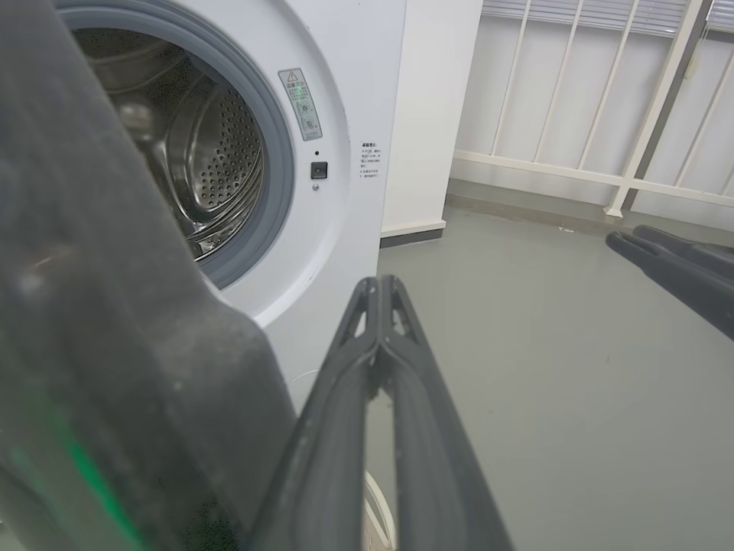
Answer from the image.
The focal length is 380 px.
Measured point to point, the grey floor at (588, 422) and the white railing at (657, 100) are 1114 millimeters apart.
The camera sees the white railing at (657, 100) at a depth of 1169 millimeters.
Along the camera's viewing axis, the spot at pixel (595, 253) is 1375 millimeters out.
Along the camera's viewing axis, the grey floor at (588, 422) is 744 millimeters out.
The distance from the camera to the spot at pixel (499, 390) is 805 millimeters.
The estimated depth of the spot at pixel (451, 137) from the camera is 1254 millimeters.
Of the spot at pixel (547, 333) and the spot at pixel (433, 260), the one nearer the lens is the spot at pixel (547, 333).
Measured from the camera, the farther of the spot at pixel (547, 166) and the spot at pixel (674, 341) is the spot at pixel (547, 166).
